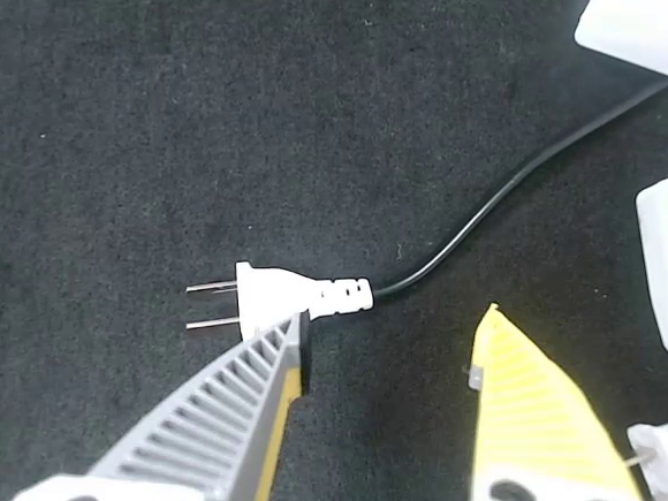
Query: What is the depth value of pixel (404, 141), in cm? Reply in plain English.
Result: In camera coordinates, pixel (404, 141) has a depth of 16.4 cm.
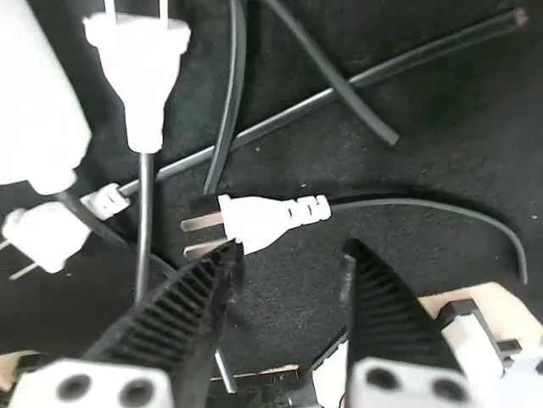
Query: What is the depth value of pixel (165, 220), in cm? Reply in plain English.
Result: In camera coordinates, pixel (165, 220) has a depth of 14.6 cm.
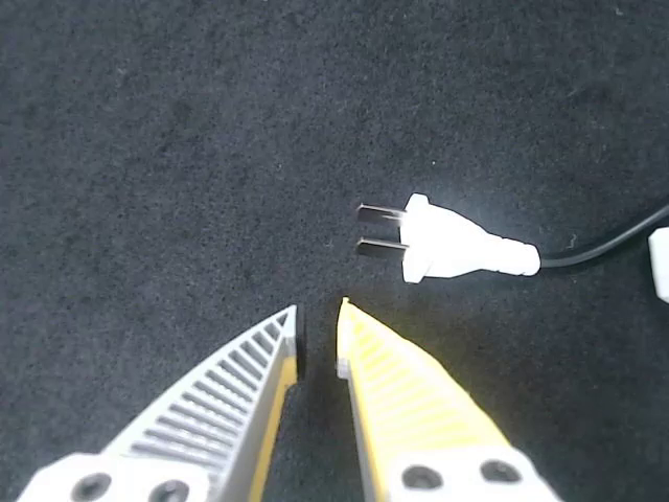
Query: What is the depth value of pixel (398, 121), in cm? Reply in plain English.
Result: In camera coordinates, pixel (398, 121) has a depth of 14.8 cm.
